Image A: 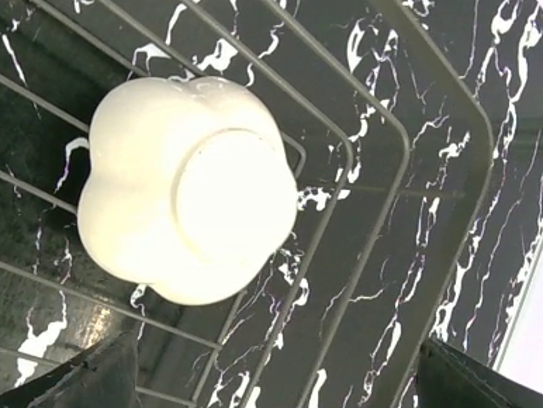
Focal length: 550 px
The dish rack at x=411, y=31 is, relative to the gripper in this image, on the right.
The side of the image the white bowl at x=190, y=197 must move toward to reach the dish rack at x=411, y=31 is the right.
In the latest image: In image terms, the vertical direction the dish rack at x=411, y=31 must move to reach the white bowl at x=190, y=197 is down.
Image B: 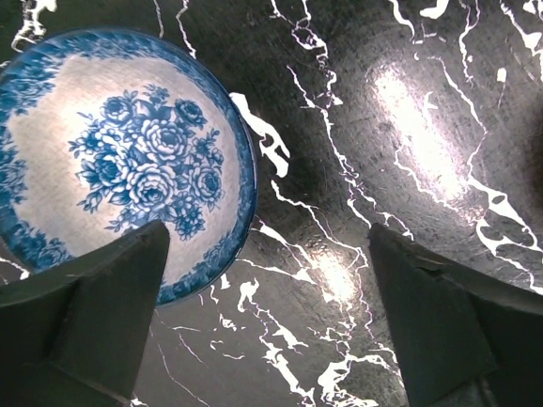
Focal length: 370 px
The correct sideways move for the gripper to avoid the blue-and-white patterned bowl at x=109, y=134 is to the right.
